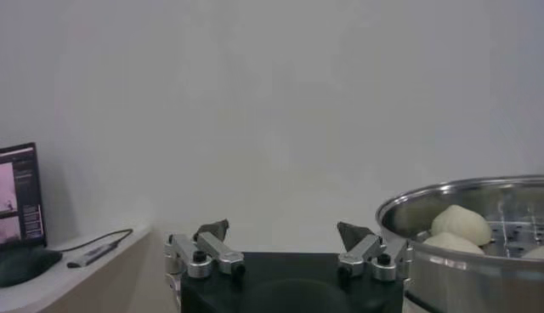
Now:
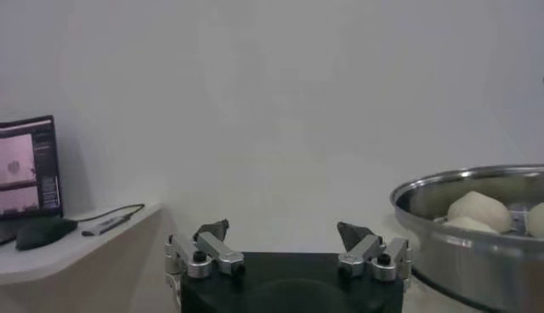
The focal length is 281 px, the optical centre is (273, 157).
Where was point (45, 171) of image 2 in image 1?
[27, 200]
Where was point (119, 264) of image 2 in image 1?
[107, 292]
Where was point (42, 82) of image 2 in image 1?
[24, 109]
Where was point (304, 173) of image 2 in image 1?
[292, 190]
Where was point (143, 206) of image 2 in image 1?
[131, 231]
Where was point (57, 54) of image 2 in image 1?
[39, 81]
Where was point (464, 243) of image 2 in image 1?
[446, 262]
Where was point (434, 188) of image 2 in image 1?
[417, 203]
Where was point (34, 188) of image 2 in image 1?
[15, 218]
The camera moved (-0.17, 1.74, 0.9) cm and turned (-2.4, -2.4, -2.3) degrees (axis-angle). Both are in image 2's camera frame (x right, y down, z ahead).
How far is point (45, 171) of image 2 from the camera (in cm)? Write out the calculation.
Same point in image 1: (27, 200)
Lens distortion: small
With the camera's turn undone = (27, 200) rotated by (2.4, 2.4, 2.3) degrees = (47, 177)
Shift in y = 177 - 171 = 6 px, too small to triangulate
Depth ≈ 67.7 cm
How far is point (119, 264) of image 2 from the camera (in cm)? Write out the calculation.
Same point in image 1: (107, 292)
Lens distortion: small
With the camera's turn undone = (107, 292) rotated by (2.4, 2.4, 2.3) degrees = (121, 269)
Shift in y = 269 - 264 = 5 px, too small to triangulate
Depth ≈ 74.2 cm
